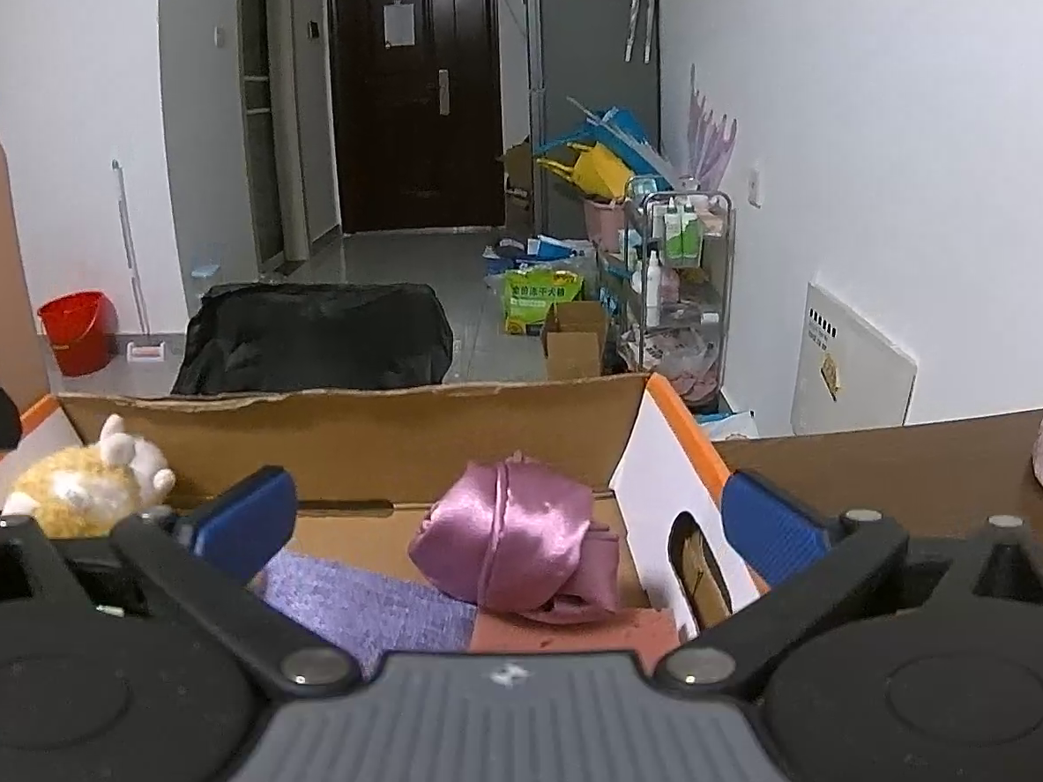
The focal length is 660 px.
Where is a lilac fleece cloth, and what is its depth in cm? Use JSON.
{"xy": [375, 615], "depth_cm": 21.4}
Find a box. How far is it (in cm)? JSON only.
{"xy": [576, 329], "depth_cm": 199.6}
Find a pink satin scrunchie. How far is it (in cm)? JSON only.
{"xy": [511, 539], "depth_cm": 19.0}
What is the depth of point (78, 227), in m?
2.35
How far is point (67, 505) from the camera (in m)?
0.19
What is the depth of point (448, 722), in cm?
4.9
